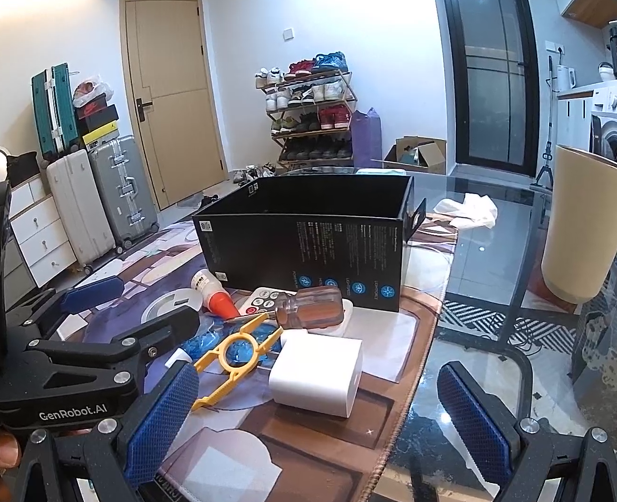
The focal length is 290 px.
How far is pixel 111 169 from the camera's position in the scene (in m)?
1.494

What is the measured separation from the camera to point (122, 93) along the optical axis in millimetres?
1776

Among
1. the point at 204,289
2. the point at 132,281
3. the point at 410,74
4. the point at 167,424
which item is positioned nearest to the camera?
the point at 167,424

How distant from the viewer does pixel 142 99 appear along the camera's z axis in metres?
1.959

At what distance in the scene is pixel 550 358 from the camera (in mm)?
545

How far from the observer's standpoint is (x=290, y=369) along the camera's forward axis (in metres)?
0.139

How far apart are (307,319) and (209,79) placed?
3.086 metres

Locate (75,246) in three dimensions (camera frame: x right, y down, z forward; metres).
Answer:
(-1.474, -0.078, 1.396)

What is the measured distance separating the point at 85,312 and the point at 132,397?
0.868 ft

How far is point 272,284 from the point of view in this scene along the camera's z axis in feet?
0.776

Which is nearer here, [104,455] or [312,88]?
[104,455]

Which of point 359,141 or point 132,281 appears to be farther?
point 359,141

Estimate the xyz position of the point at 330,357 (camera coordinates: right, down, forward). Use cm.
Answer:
(1.1, 5.4, 14.2)

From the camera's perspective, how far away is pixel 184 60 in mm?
2159

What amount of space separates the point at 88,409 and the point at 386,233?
18.2 cm

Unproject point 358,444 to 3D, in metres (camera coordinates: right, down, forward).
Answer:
(0.025, 0.096, 0.120)

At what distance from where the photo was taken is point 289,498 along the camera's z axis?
0.097 meters

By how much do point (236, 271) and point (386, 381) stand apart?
15.4cm

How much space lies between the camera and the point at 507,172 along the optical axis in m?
2.095

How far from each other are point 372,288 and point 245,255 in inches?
4.10

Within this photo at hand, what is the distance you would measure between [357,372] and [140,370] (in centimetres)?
10.9

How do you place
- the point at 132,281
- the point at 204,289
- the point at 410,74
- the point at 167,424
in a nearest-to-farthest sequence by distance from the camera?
the point at 167,424 < the point at 204,289 < the point at 132,281 < the point at 410,74

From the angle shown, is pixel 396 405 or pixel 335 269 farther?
pixel 335 269
